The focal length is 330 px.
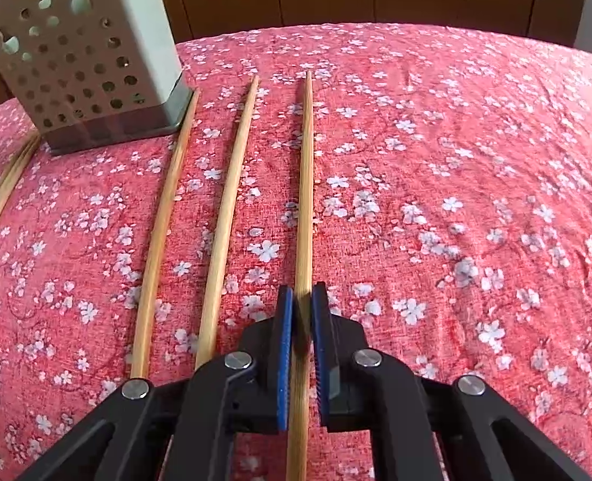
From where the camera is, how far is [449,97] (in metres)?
0.21

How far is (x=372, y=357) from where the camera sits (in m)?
0.08

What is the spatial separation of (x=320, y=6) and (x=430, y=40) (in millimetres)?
1096

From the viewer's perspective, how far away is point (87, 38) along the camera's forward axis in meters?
0.14

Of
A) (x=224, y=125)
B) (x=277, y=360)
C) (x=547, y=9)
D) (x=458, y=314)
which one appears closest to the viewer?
(x=277, y=360)

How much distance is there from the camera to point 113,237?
16.3cm

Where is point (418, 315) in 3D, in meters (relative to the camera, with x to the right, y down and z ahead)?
(0.048, 0.030, 0.124)

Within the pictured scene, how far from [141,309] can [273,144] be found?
0.386 ft

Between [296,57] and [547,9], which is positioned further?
[547,9]

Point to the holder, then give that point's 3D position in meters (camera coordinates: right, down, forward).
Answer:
(87, 54), at (-0.130, -0.110, 0.152)

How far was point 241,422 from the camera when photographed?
2.55 inches

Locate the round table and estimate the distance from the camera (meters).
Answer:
(519, 184), 0.154 meters

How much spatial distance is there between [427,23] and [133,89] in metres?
1.42

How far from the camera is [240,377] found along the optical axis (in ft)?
0.24

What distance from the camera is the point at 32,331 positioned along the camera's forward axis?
0.13 meters

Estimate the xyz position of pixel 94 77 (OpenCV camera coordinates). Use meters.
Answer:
(-0.131, -0.101, 0.167)

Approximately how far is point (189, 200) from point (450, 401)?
0.500ft

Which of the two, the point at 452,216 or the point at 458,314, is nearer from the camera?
the point at 458,314

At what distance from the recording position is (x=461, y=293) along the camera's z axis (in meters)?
0.13
